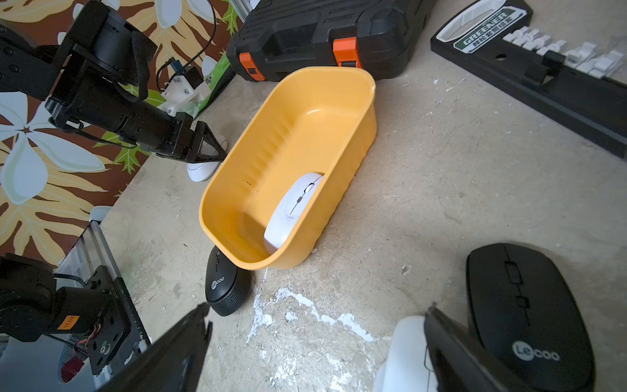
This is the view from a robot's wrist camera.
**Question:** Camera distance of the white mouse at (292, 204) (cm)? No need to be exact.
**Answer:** The camera is 27 centimeters from the white mouse at (292, 204).

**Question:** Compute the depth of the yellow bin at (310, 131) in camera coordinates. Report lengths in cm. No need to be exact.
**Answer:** The camera is 35 centimeters from the yellow bin at (310, 131).

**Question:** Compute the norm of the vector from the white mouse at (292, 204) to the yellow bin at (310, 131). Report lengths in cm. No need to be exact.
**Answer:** Roughly 13 centimeters in a straight line.

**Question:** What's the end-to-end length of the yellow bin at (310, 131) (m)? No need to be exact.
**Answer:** Estimated 0.25 meters.

